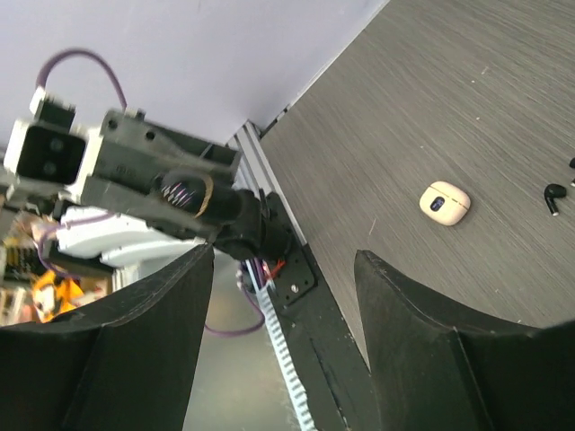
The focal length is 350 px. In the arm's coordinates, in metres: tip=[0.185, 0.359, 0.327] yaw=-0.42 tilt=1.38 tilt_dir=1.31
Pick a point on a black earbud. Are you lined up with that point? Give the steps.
Black earbud: pixel (553, 192)
Going straight down, the gripper lands at: (470, 332)
Error right in the image ≈ 0.106 m
Error up in the image ≈ 0.123 m
Image right, in the arm's axes = (cos(yaw), sin(yaw)) = (cos(-0.42), sin(-0.42)) = (0.913, -0.408)
Image up, in the arm's axes = (-sin(yaw), cos(yaw)) = (0.408, 0.913)
Move = error right × image right + error up × image up = 0.106 × (0.913, -0.408) + 0.123 × (0.408, 0.913) = (0.147, 0.069) m
New position = tip + move = (0.185, 0.359) + (0.147, 0.069) = (0.332, 0.428) m
Distance to move = √(0.147² + 0.069²) = 0.162 m
Lined up (within 0.02 m)? 0.162 ≥ 0.02, so no
